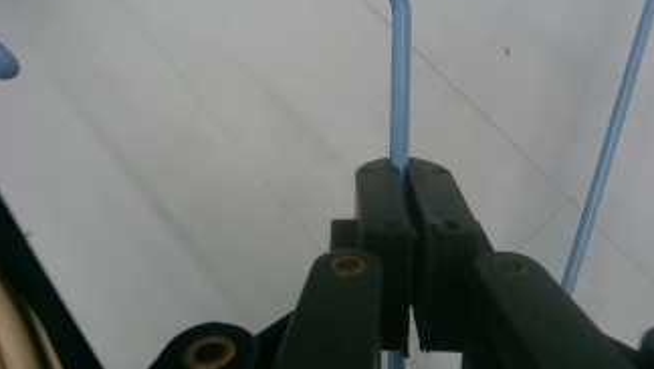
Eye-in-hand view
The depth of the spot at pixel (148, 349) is 20.2 centimeters.
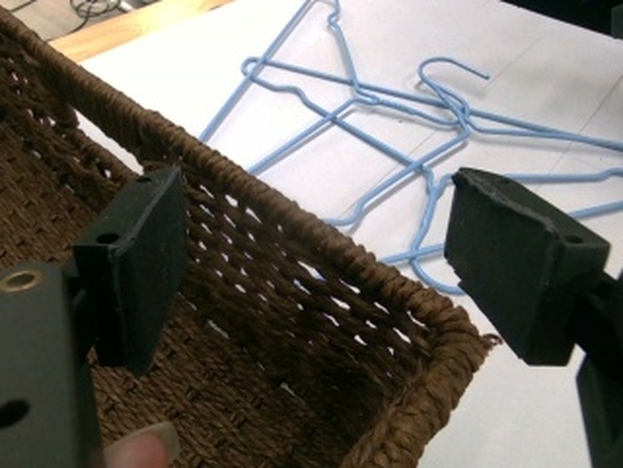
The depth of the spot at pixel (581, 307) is 8.1 centimeters.
